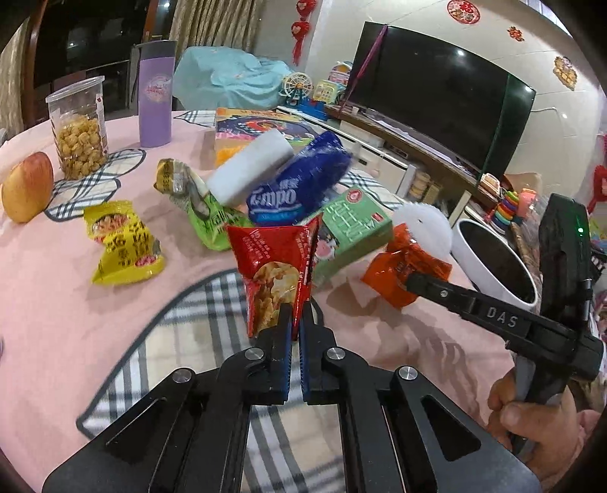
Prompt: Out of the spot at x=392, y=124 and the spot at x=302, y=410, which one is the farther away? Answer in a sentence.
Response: It would be the spot at x=392, y=124.

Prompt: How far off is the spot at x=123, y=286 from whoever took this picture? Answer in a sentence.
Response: I'd say 147 millimetres.

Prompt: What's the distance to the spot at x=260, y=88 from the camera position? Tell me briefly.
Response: Estimated at 1512 millimetres.

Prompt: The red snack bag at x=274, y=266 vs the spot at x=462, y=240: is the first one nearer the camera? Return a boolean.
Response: true

